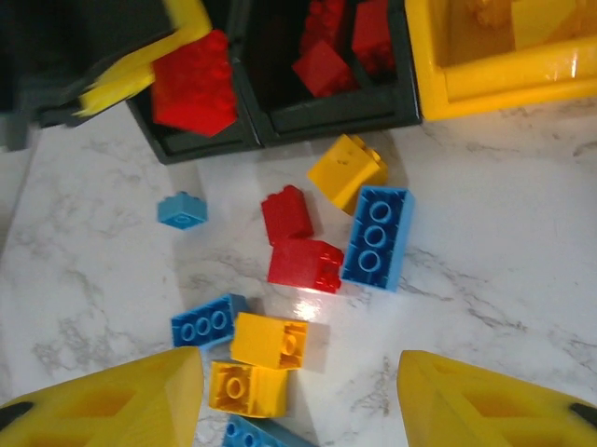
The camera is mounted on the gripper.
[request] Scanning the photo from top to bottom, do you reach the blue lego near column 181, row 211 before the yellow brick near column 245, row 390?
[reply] yes
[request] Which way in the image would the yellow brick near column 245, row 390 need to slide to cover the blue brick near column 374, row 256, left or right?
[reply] right
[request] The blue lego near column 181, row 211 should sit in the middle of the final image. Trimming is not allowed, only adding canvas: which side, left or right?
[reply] left
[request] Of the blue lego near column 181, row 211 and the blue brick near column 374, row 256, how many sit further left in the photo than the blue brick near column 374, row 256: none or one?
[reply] one
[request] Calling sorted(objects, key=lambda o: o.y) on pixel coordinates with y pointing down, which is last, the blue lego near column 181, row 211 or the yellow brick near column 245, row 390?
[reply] the yellow brick
